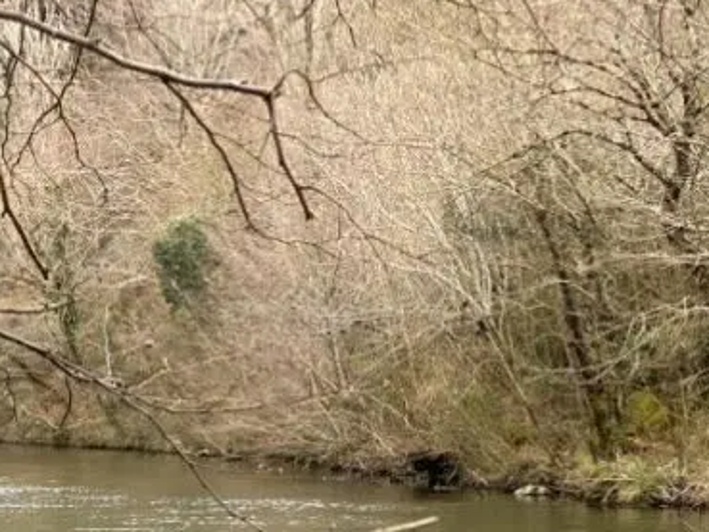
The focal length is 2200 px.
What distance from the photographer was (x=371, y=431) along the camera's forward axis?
3218 cm

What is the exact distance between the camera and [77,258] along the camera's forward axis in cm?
4093

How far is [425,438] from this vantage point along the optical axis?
31.5 m

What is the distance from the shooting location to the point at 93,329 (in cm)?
4159

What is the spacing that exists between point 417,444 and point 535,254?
384 cm

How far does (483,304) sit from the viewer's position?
1151 inches

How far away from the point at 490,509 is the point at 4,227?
37.8 feet

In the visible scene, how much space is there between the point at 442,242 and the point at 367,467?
16.1 feet

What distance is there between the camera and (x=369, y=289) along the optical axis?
103 feet

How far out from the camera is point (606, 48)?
83.9 ft

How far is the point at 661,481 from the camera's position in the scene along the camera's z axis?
2689 centimetres

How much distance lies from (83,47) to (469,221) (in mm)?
26730

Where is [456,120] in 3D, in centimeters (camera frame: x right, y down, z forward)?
(134, -191, 2892)

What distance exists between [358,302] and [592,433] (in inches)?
165

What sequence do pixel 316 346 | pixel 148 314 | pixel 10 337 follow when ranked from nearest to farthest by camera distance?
pixel 10 337 → pixel 316 346 → pixel 148 314

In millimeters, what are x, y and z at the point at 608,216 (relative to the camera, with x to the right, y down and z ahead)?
(3193, -628, 27683)

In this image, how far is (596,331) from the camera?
96.3 ft

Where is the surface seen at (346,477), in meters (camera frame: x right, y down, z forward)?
(-0.11, 3.15, 32.75)

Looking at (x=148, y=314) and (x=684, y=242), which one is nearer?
(x=684, y=242)

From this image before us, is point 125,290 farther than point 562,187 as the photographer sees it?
Yes

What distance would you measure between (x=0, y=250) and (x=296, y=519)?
21.6 m

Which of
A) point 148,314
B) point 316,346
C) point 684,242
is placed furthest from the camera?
point 148,314
